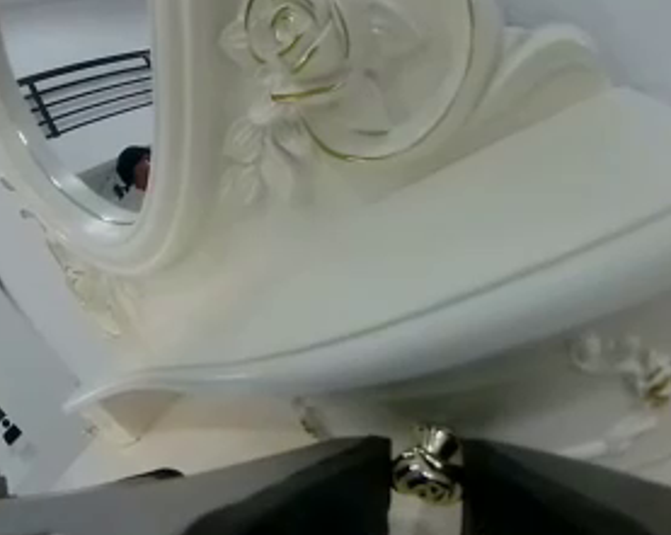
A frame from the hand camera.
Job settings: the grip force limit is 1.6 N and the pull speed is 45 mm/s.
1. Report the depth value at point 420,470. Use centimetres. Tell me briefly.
Roughly 9.9 centimetres.
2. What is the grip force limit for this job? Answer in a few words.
1.6 N
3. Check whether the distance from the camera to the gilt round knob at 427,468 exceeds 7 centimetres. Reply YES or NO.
YES
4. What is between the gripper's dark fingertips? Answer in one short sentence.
A shiny metallic knob is between the fingertips.
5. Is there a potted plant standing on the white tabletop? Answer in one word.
No
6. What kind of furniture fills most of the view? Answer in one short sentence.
It is an ornate white dresser or vanity with a mirror and carved flowers.
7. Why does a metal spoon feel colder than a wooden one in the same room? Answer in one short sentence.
Metal conducts heat away from your hand faster than wood does.
